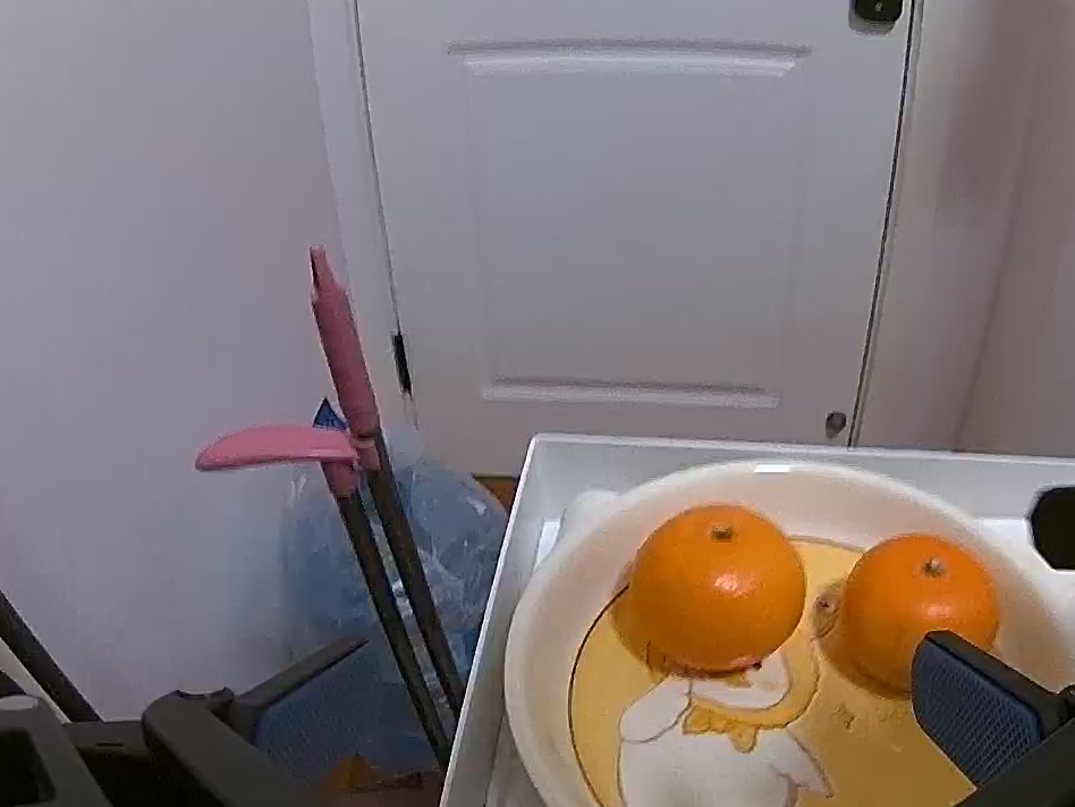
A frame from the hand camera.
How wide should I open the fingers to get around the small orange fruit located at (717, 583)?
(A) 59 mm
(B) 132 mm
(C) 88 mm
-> A
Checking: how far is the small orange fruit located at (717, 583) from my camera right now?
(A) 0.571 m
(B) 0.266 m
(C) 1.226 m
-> B
